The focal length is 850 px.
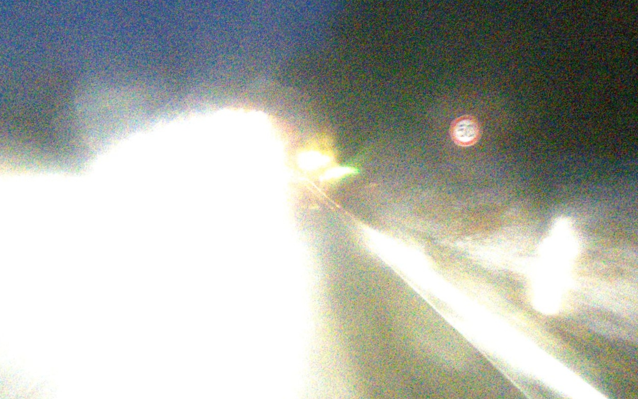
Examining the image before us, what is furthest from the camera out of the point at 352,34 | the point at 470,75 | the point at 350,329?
the point at 352,34

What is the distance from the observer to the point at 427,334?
8.18 meters

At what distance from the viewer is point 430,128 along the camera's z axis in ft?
56.8

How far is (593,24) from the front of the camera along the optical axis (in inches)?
707

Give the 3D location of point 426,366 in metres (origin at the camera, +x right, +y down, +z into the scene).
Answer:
(0.86, 1.27, 6.85)

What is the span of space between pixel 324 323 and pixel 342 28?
4579cm

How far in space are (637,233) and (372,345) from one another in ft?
16.1

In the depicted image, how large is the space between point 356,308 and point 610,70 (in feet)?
30.0

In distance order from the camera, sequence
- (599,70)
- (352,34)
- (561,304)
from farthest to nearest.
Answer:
(352,34) > (599,70) > (561,304)

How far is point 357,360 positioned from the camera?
710cm

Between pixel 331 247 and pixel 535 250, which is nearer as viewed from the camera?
pixel 535 250

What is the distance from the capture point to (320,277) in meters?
12.5

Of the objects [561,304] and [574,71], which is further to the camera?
[574,71]

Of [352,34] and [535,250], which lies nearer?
[535,250]

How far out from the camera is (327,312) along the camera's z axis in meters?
9.23

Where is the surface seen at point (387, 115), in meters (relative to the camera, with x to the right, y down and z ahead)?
(1.40, -1.64, 17.40)

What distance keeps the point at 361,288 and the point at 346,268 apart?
236cm

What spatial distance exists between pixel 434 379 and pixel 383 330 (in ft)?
6.41

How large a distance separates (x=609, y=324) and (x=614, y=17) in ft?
28.4

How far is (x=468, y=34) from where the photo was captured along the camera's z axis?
1213 inches

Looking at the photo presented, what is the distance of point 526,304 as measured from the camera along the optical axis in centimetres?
937

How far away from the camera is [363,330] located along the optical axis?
316 inches

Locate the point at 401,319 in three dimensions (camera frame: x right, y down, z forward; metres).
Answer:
(0.85, 1.18, 8.84)
